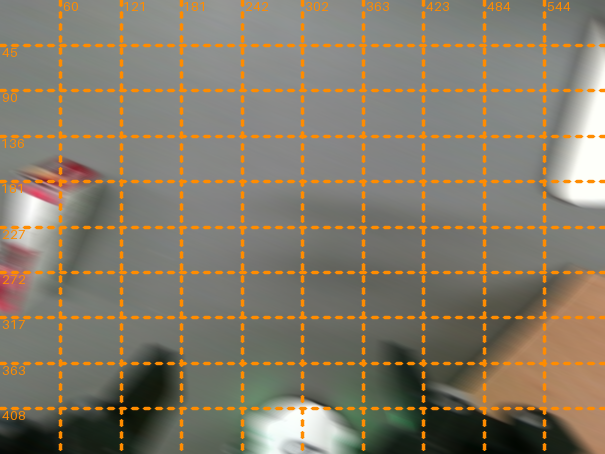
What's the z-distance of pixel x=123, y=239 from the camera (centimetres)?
The estimated depth of pixel x=123, y=239 from the camera is 58.9cm.

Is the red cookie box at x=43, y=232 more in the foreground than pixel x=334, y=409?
Yes

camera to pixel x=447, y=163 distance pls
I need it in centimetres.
Pixel x=447, y=163 lies at roughly 54.5cm from the camera.

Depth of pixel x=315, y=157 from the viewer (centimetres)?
Pixel x=315, y=157 appears at a camera distance of 54.3cm.

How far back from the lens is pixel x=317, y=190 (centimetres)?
Pixel x=317, y=190 lies at roughly 56.0cm from the camera.

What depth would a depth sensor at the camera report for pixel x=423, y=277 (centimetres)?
The range from the camera to pixel x=423, y=277 is 61.1cm.

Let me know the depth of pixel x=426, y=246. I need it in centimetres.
Pixel x=426, y=246 has a depth from the camera of 59.2cm.

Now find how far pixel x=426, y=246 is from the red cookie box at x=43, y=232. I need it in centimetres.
The Euclidean distance from the red cookie box at x=43, y=232 to pixel x=426, y=246 measures 56.3cm.

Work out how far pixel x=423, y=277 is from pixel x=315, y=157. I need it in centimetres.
Between pixel x=423, y=277 and pixel x=315, y=157, the distance is 26.9cm.

